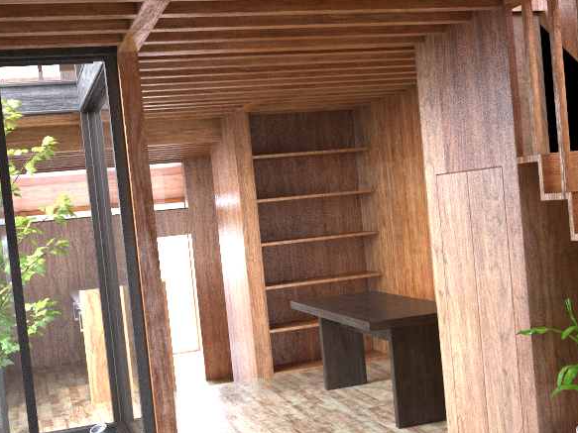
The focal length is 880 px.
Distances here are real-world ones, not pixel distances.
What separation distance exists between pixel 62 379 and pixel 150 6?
5.78 meters

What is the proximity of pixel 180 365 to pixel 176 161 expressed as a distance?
282cm

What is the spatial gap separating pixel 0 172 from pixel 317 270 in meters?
4.26

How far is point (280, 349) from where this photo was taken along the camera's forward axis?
8.03m

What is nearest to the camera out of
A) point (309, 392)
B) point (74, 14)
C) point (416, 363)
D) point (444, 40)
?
point (74, 14)

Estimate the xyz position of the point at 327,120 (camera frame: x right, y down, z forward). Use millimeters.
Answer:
(361, -891, 8194)

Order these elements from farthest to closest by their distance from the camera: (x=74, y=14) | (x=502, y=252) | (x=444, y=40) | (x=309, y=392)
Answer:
(x=309, y=392) → (x=444, y=40) → (x=502, y=252) → (x=74, y=14)

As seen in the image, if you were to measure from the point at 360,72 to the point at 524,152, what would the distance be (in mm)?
1303

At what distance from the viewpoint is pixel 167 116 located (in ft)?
24.1

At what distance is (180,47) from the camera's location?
4478 millimetres

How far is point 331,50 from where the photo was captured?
16.2 ft

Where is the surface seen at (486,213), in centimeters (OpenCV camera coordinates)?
(99, -1, 436)

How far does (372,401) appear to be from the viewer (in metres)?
6.28

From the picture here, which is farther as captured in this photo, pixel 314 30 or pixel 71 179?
pixel 71 179

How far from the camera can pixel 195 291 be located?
10033 millimetres

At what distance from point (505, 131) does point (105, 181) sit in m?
2.81

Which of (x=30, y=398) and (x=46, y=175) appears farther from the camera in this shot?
(x=46, y=175)

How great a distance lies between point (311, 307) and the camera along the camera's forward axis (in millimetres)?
6381

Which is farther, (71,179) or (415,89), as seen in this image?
(71,179)

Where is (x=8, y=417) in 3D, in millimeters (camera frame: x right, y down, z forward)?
(-1363, 980, 4292)

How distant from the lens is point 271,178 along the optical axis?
8.04 metres

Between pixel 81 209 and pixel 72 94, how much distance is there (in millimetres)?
3481

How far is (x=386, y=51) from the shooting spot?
5.05 metres
